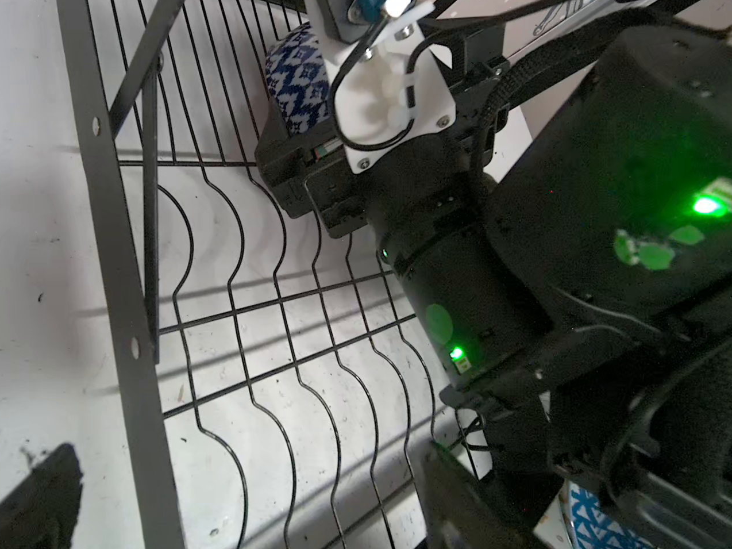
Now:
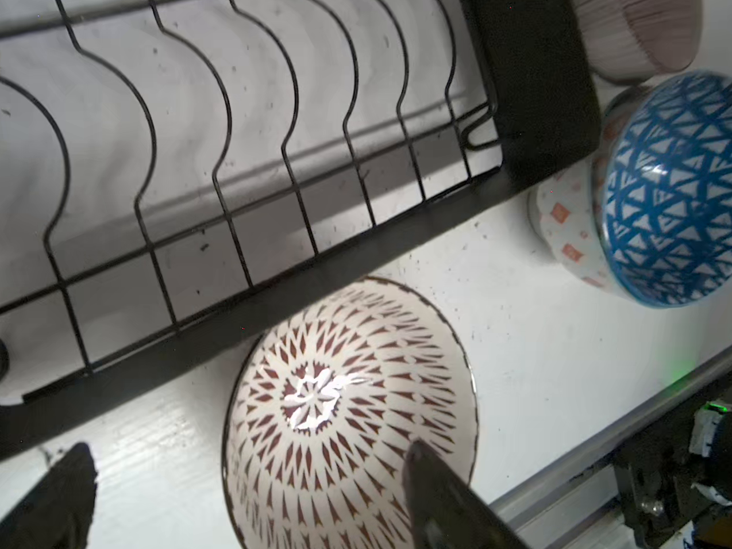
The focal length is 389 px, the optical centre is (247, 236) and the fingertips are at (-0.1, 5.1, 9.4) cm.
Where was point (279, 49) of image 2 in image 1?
[362, 388]
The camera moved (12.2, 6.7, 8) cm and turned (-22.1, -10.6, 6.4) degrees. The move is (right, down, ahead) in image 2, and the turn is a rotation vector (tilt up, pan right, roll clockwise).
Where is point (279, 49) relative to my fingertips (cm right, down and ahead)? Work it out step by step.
Same point in image 1: (362, 388)
Lens distortion: small, but non-square pixels can throw off triangulation
Estimated depth ~ 18.8 cm
Right of the camera ~ 1.5 cm
Down from the camera ~ -8.5 cm
Offset = (right, down, depth) - fingertips = (1.5, -8.5, 18.8) - (-0.1, 5.1, 9.4) = (1.6, -13.6, 9.4) cm
Between the fingers? no
